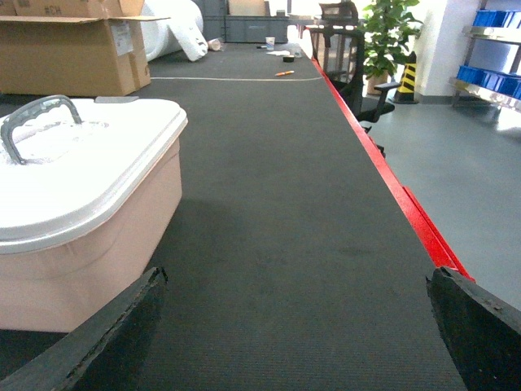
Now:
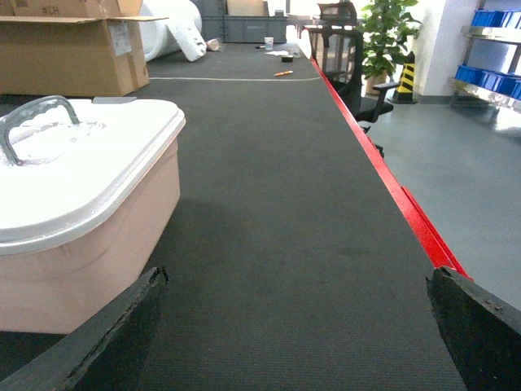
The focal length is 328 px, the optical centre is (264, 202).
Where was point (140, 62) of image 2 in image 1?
[142, 62]
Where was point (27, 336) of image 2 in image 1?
[29, 334]
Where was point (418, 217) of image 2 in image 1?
[420, 216]
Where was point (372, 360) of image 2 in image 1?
[373, 359]
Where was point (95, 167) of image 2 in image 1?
[97, 166]
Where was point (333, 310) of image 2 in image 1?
[334, 310]
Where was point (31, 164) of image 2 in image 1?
[34, 163]
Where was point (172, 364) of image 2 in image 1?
[173, 363]
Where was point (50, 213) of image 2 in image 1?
[52, 212]
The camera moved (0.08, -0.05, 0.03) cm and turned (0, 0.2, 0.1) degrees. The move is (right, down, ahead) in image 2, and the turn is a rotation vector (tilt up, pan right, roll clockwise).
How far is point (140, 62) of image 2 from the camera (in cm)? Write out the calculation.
In image 1: (142, 62)
Lens distortion: small
Without the rotation = (142, 62) rotated by (0, -0.2, -0.1) degrees = (140, 62)
Disparity in x = 140 - 140 = 0 px, too small to triangulate
Estimated depth: about 126.9 cm
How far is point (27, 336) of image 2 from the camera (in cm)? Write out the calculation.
In image 1: (29, 334)
Lens distortion: small
Without the rotation = (29, 334) rotated by (0, -0.2, -0.1) degrees = (27, 335)
Disparity in y = 335 - 336 = -1 px, too small to triangulate
Estimated depth: about 33.0 cm
